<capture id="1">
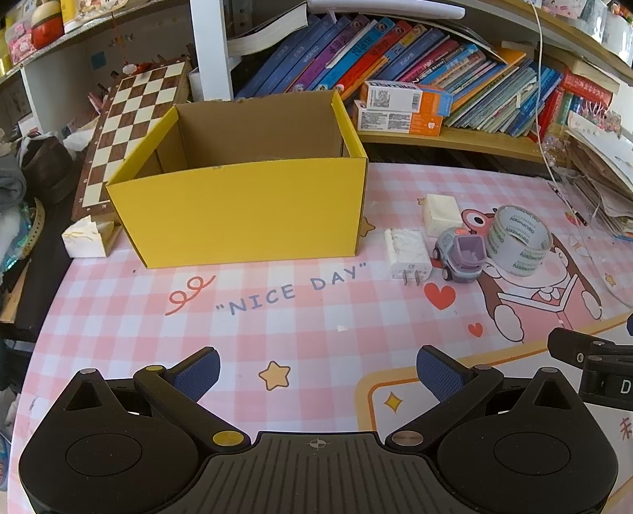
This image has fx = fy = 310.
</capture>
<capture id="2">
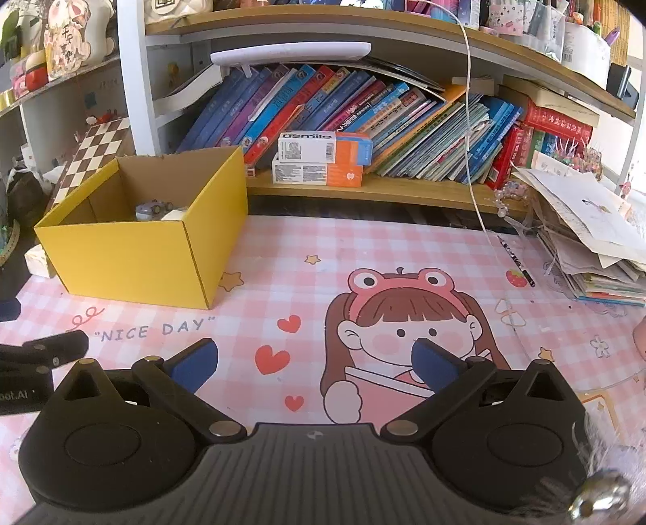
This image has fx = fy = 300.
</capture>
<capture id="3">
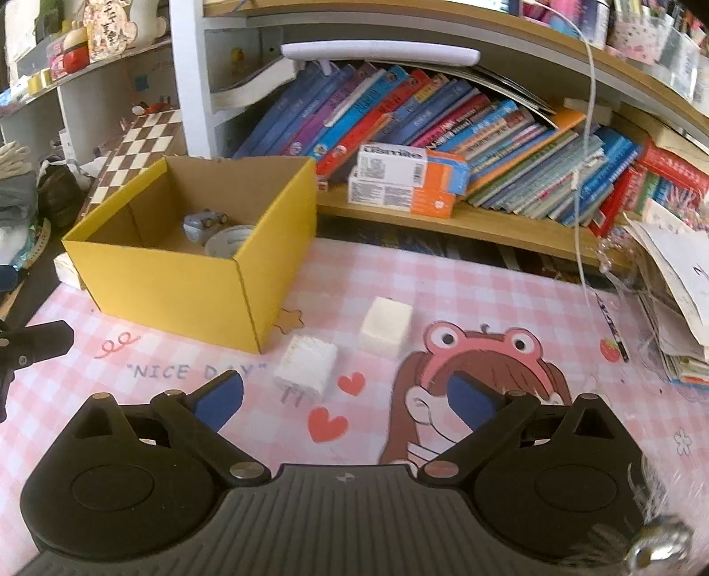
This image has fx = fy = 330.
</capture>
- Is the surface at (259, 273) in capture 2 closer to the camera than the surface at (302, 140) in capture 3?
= Yes.
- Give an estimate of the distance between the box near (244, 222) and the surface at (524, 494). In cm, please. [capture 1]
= 27.3
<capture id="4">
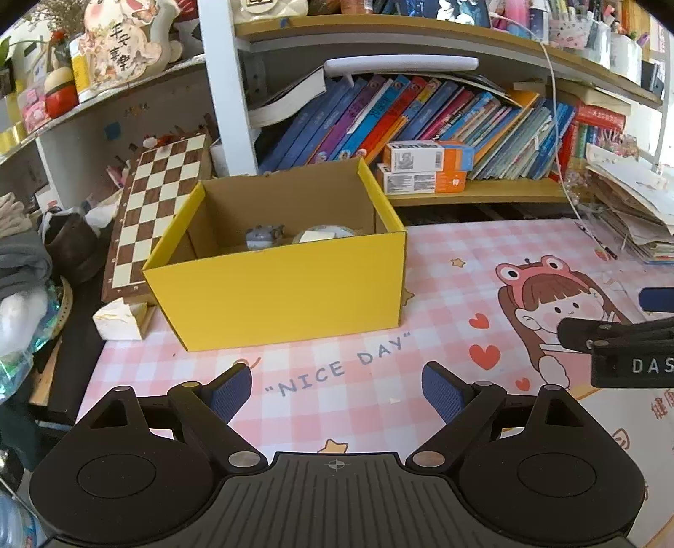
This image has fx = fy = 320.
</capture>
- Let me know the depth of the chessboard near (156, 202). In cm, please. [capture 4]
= 38.8
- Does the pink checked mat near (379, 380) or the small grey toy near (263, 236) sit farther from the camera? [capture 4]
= small grey toy
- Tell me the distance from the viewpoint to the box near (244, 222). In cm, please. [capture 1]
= 27.5
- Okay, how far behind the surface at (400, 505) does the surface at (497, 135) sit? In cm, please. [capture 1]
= 46.9
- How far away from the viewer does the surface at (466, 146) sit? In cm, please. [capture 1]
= 46.3
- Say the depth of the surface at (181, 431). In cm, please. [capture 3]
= 6.6
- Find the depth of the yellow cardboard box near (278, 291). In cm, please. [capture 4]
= 27.5
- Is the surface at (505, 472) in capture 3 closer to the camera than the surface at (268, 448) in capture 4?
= Yes.
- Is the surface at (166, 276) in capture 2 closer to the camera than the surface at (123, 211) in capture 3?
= Yes.
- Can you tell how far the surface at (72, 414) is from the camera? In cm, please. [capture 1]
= 5.3
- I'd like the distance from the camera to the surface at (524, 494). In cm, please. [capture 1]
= 3.3
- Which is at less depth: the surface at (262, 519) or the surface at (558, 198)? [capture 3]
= surface at (262, 519)
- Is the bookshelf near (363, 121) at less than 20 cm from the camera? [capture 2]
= No.
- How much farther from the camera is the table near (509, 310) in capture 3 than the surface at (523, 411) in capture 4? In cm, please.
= 28.6
